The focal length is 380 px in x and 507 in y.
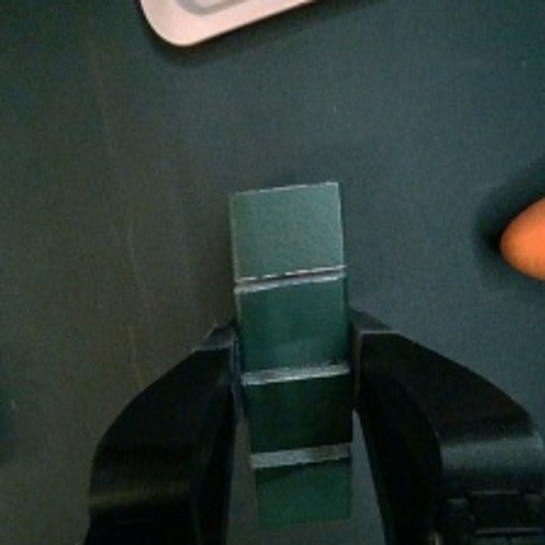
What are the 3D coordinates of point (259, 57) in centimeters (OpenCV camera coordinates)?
(-0.6, -7.6, 18.0)

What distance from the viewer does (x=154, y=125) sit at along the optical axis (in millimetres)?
182

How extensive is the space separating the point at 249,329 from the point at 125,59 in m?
0.128

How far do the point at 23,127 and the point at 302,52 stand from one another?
0.446 ft

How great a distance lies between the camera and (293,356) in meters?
0.112

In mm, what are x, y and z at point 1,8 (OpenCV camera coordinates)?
(-127, -93, 180)

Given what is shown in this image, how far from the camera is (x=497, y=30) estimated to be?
17.7 cm

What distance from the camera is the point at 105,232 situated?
185 millimetres

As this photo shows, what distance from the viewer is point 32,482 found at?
0.192m

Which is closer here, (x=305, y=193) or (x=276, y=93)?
(x=305, y=193)

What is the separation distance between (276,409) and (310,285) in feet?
0.097

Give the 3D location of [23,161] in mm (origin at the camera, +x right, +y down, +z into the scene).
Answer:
(-120, -40, 184)

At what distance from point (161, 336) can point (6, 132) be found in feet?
0.343

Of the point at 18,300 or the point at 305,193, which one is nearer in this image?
the point at 305,193

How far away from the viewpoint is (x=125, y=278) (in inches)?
7.33

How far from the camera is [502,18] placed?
0.580 feet

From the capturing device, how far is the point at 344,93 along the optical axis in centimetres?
18.0

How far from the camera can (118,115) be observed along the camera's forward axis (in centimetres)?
18.2

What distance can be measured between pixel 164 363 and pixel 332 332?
107 mm

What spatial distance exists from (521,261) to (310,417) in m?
0.112
